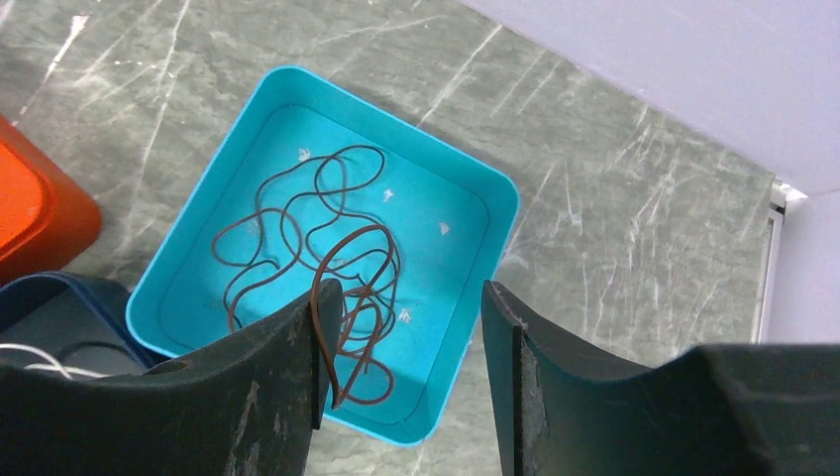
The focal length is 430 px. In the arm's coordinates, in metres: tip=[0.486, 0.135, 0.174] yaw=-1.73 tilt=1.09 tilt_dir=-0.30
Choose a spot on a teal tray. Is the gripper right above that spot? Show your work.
Teal tray: pixel (447, 210)
Where the gripper would land: (358, 306)
Gap right in the image ≈ 0.066 m
Gap up in the image ≈ 0.073 m
Image right, in the arm's axes = (cos(yaw), sin(yaw)) = (cos(-1.73), sin(-1.73)) = (-0.159, -0.987)
Image up, in the arm's axes = (-sin(yaw), cos(yaw)) = (0.987, -0.159)
Move = gap right × image right + gap up × image up = 0.066 × (-0.159, -0.987) + 0.073 × (0.987, -0.159) = (0.062, -0.077) m
New position = tip + move = (0.486, 0.135) + (0.062, -0.077) = (0.548, 0.058) m
Distance to move = √(0.062² + (-0.077)²) = 0.099 m
Lined up (within 0.02 m)? 0.099 ≥ 0.02, so no
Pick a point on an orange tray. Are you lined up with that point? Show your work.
Orange tray: pixel (51, 218)
Where the gripper would land: (358, 306)
Gap right in the image ≈ -0.166 m
Gap up in the image ≈ 0.040 m
Image right, in the arm's axes = (cos(yaw), sin(yaw)) = (cos(-1.73), sin(-1.73)) = (-0.159, -0.987)
Image up, in the arm's axes = (-sin(yaw), cos(yaw)) = (0.987, -0.159)
Move = gap right × image right + gap up × image up = -0.166 × (-0.159, -0.987) + 0.040 × (0.987, -0.159) = (0.066, 0.157) m
New position = tip + move = (0.486, 0.135) + (0.066, 0.157) = (0.552, 0.292) m
Distance to move = √(0.066² + 0.157²) = 0.170 m
Lined up (within 0.02 m)? 0.170 ≥ 0.02, so no
